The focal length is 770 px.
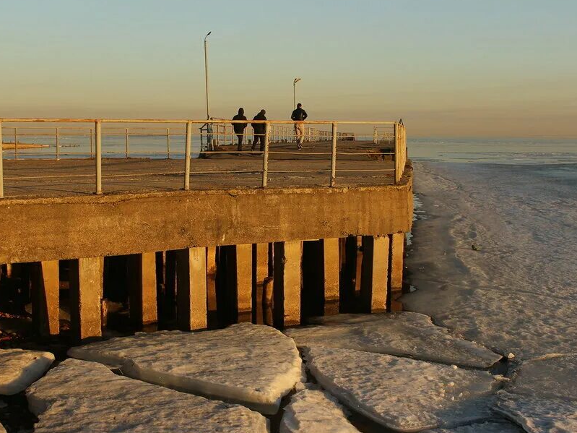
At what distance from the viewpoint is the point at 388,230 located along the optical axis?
12.0 metres

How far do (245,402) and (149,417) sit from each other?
1.03m

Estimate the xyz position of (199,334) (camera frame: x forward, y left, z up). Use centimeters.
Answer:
(1008, 117, -155)

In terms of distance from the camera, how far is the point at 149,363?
848 centimetres

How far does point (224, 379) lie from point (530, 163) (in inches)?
2719

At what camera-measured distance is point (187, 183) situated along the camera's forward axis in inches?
415

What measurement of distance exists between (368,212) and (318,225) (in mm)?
912

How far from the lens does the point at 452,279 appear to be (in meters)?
15.0

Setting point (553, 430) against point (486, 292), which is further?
point (486, 292)

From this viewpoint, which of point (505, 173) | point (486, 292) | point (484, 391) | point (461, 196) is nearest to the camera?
point (484, 391)

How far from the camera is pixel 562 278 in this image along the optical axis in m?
14.8

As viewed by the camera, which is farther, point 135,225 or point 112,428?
point 135,225

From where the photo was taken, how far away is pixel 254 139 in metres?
23.9

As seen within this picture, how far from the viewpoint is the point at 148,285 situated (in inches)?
422

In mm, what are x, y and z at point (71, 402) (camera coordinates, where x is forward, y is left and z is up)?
(7452, 2120, -1810)

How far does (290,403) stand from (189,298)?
10.7ft

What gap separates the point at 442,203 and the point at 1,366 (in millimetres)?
24581

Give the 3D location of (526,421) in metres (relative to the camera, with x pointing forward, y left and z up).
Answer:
(7.44, -2.33, -1.99)

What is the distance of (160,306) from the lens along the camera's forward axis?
12.4 metres

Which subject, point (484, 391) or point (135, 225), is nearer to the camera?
point (484, 391)

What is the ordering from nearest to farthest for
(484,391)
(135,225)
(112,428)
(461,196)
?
(112,428) < (484,391) < (135,225) < (461,196)

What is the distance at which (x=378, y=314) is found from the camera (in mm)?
11878

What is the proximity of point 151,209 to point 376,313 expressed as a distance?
402cm
